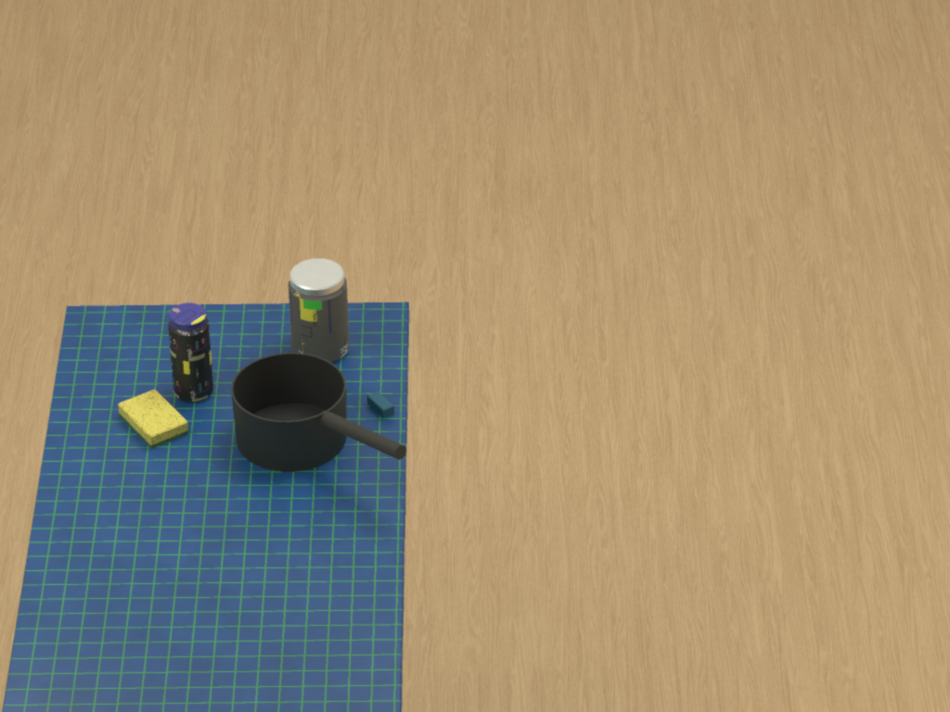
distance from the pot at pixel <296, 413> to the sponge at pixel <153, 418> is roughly 0.21m
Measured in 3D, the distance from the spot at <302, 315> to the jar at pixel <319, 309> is 0.03m.
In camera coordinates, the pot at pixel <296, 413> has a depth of 5.06m.
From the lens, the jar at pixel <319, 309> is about 5.10m away.
